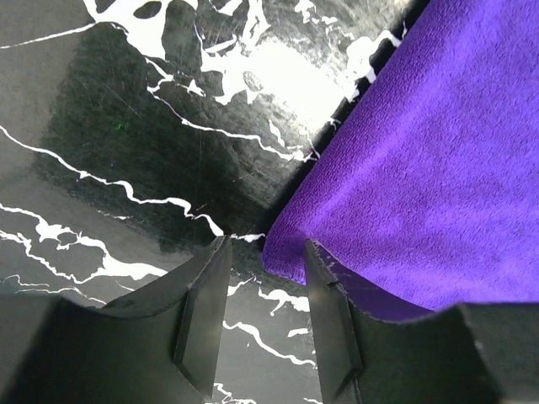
- Is the robot's tool lined up with the purple towel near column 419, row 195, allowing 1.5 in of error? Write 1 for yes and 0 for no.
- 0
